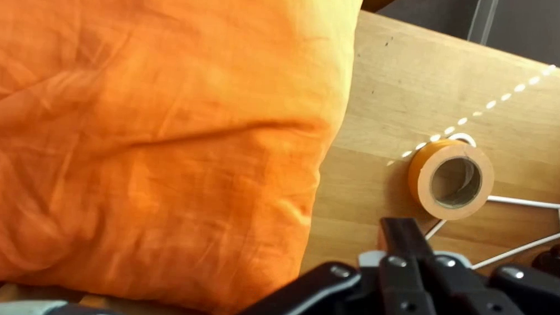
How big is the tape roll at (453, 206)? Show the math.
Actual size ≈ 12.6 cm
Edges: (422, 148), (480, 206)
Apparent size = √((480 - 422)² + (206 - 148)²) = 82 px
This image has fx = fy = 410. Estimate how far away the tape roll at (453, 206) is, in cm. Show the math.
Distance from the camera = focal length × actual size / apparent size = 410 × 12.6 / 82 = 63.0 cm
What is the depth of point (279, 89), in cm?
35.3
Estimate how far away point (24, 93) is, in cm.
29.2
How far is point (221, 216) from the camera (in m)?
0.36
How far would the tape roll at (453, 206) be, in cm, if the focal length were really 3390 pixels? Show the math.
Distance from the camera = focal length × actual size / apparent size = 3390 × 12.6 / 82 = 520.9 cm
